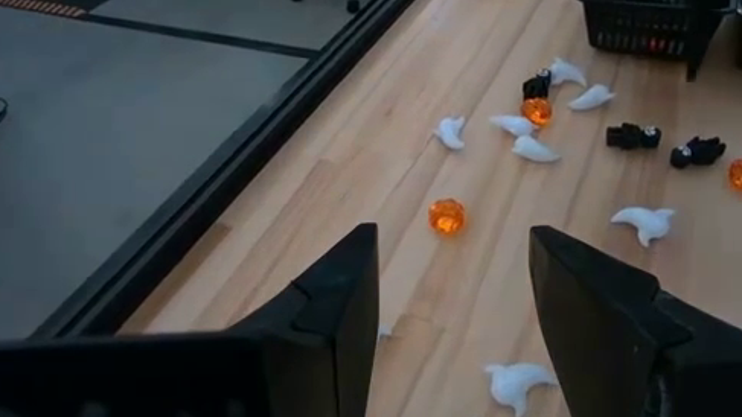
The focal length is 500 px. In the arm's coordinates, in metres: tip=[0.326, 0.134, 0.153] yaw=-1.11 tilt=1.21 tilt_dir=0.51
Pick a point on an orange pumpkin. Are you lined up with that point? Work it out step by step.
Orange pumpkin: pixel (447, 213)
Where the gripper would land if lowered vertically: below the picture
Offset right in the picture ~ -0.018 m
Offset up in the picture ~ 0.143 m
Picture right, in the arm's axes = (cos(yaw), sin(yaw)) = (cos(-1.11), sin(-1.11)) = (0.445, -0.896)
Picture up, in the arm's axes = (-sin(yaw), cos(yaw)) = (0.896, 0.445)
Move = offset right * picture right + offset up * picture up = -0.018 * (0.445, -0.896) + 0.143 * (0.896, 0.445) = (0.120, 0.080) m
New position = tip + move = (0.326, 0.134) + (0.120, 0.080) = (0.446, 0.214) m
Distance to move = sqrt(0.120**2 + 0.080**2) = 0.144 m
Lined up (within 0.02 m)? 0.144 >= 0.02, so no
